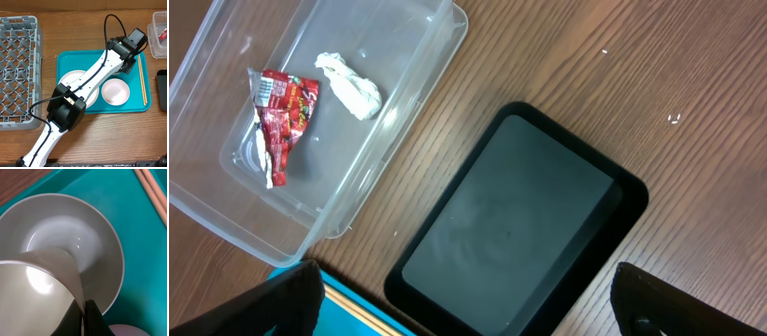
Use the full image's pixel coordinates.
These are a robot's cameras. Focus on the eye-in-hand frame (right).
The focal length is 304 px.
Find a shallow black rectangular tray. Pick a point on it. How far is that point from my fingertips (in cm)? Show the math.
Where the fingertips would meet: at (464, 278), depth ≈ 9.5 cm
Shallow black rectangular tray: at (515, 224), depth ≈ 36.4 cm
Ahead = object depth - fingertip depth = 36.4 - 9.5 = 26.9 cm
Right of the fingertips ≈ 6.0 cm
Down from the fingertips ≈ 3.5 cm
Distance = √(ahead² + right² + down²) = √(26.9² + 6.0² + 3.5²) = 27.8 cm
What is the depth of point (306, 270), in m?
0.087
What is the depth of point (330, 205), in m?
0.293
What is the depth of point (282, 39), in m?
0.367
